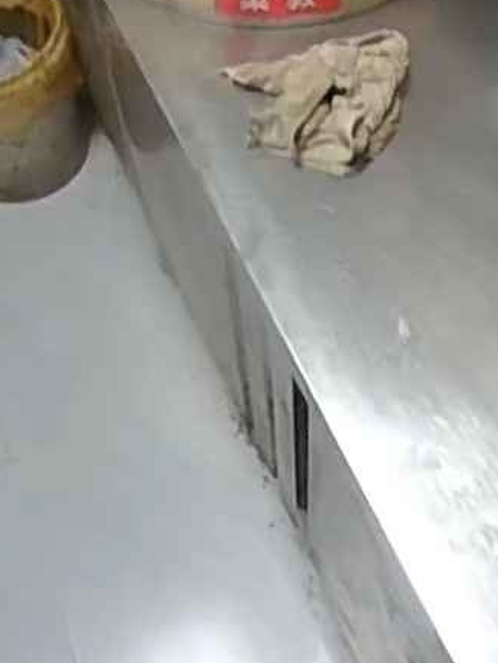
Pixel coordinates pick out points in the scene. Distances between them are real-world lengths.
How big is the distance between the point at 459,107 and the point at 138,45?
373 millimetres

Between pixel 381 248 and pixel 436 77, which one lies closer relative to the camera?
pixel 381 248

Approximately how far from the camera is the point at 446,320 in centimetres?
79.1

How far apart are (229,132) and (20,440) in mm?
892

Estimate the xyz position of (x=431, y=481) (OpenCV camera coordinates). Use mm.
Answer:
(148, 118, 730)

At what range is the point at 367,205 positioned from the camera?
86.5 centimetres

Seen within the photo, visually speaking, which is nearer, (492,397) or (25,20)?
(492,397)

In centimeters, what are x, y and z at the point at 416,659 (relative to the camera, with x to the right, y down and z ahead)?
(16.1, 30.5, 89.1)

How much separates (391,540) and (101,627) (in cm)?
89.1

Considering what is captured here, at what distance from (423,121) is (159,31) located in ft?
1.083

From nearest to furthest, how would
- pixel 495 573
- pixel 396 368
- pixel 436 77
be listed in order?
pixel 495 573, pixel 396 368, pixel 436 77

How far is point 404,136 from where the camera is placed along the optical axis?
3.006ft

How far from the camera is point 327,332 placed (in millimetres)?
789

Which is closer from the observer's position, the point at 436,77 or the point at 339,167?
the point at 339,167

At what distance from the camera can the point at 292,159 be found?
88.2cm

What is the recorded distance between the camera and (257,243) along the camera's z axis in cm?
82.5

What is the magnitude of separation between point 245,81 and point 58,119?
906mm

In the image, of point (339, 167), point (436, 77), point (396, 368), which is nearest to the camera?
point (396, 368)

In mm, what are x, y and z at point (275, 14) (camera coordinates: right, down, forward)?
(29, -350, 946)

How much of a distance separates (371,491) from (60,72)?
3.908 feet

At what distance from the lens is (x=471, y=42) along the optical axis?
97.0cm

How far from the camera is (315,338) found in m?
0.786

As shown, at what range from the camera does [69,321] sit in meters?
1.728
